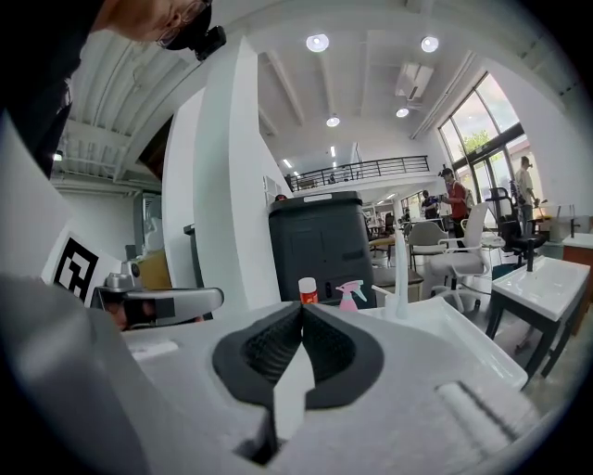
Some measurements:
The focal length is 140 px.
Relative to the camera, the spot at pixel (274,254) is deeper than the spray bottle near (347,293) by 10.6 in.
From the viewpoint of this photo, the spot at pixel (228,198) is 16.5 in away.
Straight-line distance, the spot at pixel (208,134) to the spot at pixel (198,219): 13.8 in.
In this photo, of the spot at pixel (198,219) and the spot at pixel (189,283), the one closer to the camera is the spot at pixel (198,219).
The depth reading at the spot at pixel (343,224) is 26.9 in.
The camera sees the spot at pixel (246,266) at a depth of 17.6 in.
